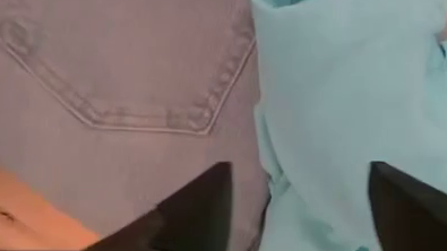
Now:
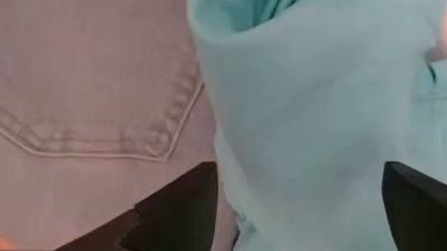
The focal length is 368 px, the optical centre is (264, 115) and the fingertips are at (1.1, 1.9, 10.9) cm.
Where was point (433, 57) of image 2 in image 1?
[443, 37]
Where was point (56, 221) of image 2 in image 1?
[104, 190]
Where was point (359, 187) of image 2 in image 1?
[376, 153]
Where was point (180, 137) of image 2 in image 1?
[221, 112]
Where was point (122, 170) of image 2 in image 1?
[167, 143]
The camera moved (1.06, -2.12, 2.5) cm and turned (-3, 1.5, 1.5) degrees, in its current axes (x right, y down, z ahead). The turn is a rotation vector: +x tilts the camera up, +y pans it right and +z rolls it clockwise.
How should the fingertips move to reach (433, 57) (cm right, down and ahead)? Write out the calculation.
In image 1: (443, 37)
Lens distortion: small
Without the rotation = (443, 37) rotated by (3, -1.5, -1.5) degrees = (431, 13)
Shift in y = 13 − 57 = -44 px
Pixels from centre = 13 − 115 = -102 px
Depth = (focal length × move down − pixels from centre × move ahead) / shift = (368 × (-2.12) − (-102) × 2.5) / (-44) = (-780.16 − (-255)) / (-44) = -525.16 / (-44) = 11.9 cm
Right of the camera = (x − centre x) × depth / focal length = (433 − 264) × 11.9 / 368 = 5.5 cm
Down from the camera = (y − centre y) × depth / focal length = (57 − 115) × 11.9 / 368 = -1.9 cm
Offset = (right, down, depth) − fingertips = (5.5, -1.9, 11.9) − (1.1, 1.9, 10.9) = (4.4, -3.8, 1.0) cm
Between the fingers? no
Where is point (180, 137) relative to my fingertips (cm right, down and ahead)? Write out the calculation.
In image 1: (221, 112)
Lens distortion: small
Without the rotation = (221, 112) rotated by (3, -1.5, -1.5) degrees = (211, 94)
Shift in y = 94 − 137 = -43 px
Pixels from centre = 94 − 115 = -21 px
Depth = (focal length × move down − pixels from centre × move ahead) / shift = (368 × (-2.12) − (-21) × 2.5) / (-43) = (-780.16 − (-52.5)) / (-43) = -727.66 / (-43) = 16.9 cm
Right of the camera = (x − centre x) × depth / focal length = (180 − 264) × 16.9 / 368 = -3.9 cm
Down from the camera = (y − centre y) × depth / focal length = (137 − 115) × 16.9 / 368 = 1.0 cm
Offset = (right, down, depth) − fingertips = (-3.9, 1.0, 16.9) − (1.1, 1.9, 10.9) = (-5.0, -0.9, 6.0) cm
Between the fingers? no
